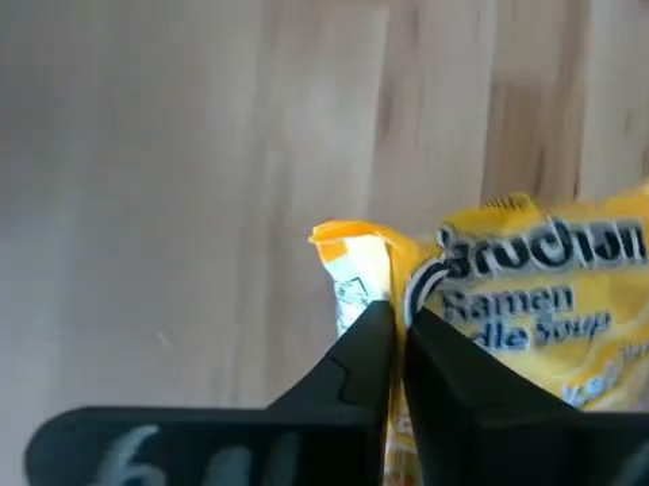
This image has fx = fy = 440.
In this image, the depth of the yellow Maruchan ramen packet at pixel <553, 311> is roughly 11.8 cm.
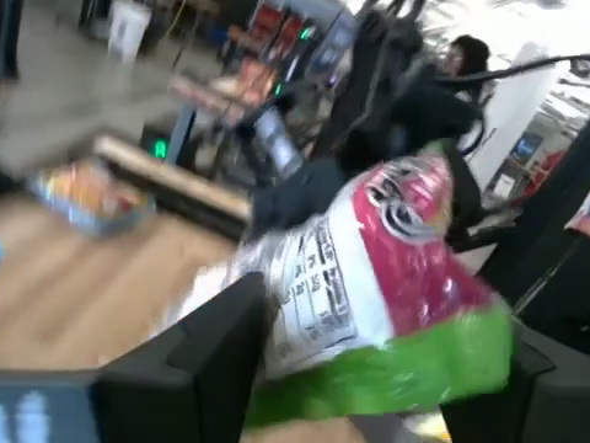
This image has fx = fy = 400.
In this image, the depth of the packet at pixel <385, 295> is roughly 8.0 cm.
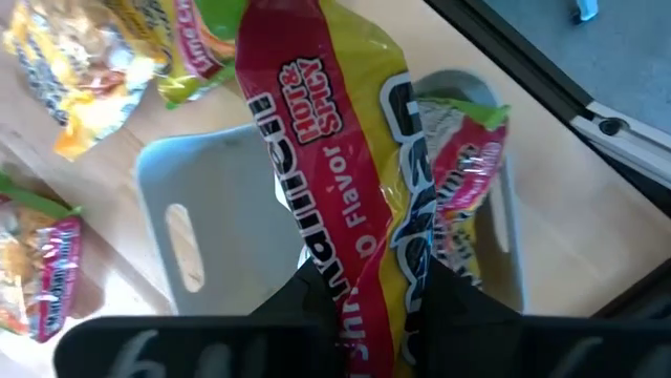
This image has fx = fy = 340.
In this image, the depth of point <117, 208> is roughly 29.3 cm.
